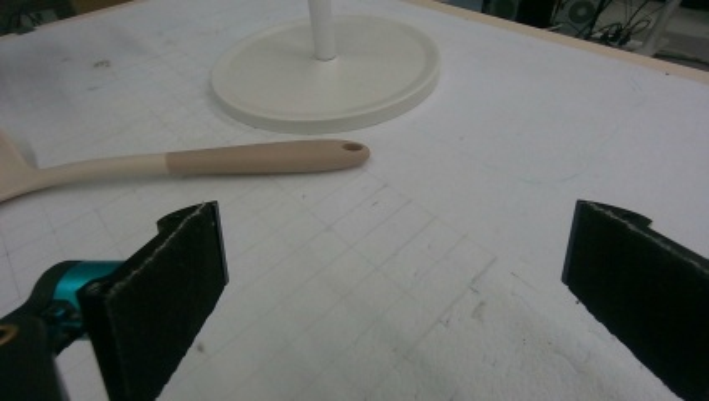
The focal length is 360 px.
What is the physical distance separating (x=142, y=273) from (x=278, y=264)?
0.417ft

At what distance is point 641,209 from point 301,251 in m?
0.189

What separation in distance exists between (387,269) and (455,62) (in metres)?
0.236

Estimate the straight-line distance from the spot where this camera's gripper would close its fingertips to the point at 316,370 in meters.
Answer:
0.079

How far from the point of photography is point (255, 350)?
15.8 cm

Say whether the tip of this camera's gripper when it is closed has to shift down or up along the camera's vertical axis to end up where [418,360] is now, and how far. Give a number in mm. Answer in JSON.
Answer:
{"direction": "down", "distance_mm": 60}

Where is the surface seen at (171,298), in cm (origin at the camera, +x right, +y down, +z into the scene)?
(-3.6, 1.9, 7.1)

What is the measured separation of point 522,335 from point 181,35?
0.463 meters

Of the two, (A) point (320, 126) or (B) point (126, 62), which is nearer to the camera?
(A) point (320, 126)

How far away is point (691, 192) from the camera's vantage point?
0.206m

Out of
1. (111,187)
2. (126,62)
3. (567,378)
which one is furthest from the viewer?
(126,62)

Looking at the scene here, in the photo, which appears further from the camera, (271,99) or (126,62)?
(126,62)

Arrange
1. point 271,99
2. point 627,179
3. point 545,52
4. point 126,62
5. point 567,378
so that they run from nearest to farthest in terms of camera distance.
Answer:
point 567,378, point 627,179, point 271,99, point 545,52, point 126,62

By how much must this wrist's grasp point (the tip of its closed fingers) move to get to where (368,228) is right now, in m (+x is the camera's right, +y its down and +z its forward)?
(-0.001, 0.009, 0.090)

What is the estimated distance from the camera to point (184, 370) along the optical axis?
0.504 ft

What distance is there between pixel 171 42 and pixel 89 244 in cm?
29.7

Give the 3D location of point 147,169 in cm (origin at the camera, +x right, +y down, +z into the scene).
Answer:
(-13.5, -2.0, 23.6)

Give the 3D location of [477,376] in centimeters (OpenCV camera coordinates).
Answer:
(4.9, 7.1, 14.5)

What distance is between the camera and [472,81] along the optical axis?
0.309 metres

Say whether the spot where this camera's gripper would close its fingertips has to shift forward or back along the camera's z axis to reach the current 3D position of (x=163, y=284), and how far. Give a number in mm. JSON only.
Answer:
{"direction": "back", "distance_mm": 43}

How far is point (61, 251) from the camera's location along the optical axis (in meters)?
0.205

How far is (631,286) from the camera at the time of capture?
0.071 meters

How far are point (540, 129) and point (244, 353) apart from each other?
23.6 centimetres

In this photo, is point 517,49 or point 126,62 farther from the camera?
point 126,62

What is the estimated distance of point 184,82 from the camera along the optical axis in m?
0.340

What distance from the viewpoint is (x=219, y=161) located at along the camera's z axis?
23.1 centimetres

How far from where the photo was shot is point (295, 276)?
0.602ft
